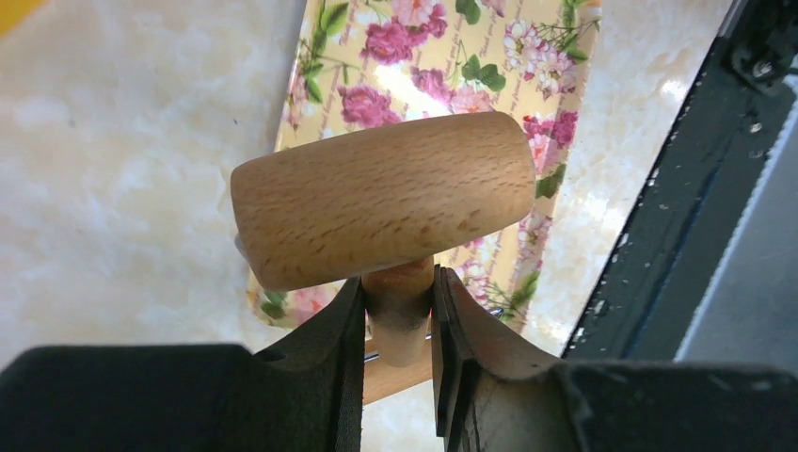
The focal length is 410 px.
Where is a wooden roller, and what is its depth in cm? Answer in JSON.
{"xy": [361, 201], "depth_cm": 7.5}
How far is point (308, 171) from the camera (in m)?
0.076
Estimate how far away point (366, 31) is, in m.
0.275
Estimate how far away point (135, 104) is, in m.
0.244
